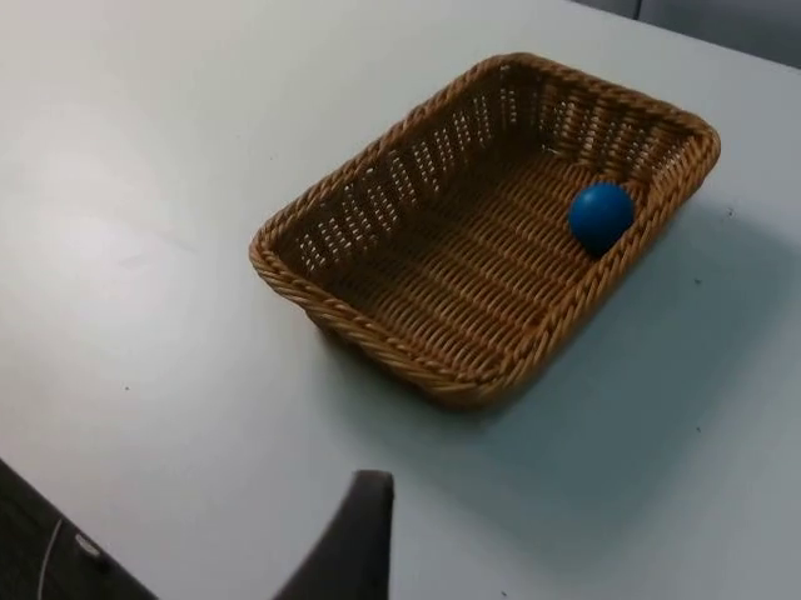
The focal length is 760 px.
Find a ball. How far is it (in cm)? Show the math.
Location: (600, 215)
Endpoints: (575, 239), (625, 190)
Span in pixels = sqrt((625 - 575)**2 + (239 - 190)**2) = 70 px
True span ~ 4.6 cm
Distance from the camera = focal length * true span / span in pixels = 760 * 4.6 / 70 = 49.9 cm
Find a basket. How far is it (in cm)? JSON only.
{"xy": [362, 336], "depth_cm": 41.6}
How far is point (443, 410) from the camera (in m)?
0.454
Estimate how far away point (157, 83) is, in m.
0.687
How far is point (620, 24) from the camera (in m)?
0.733
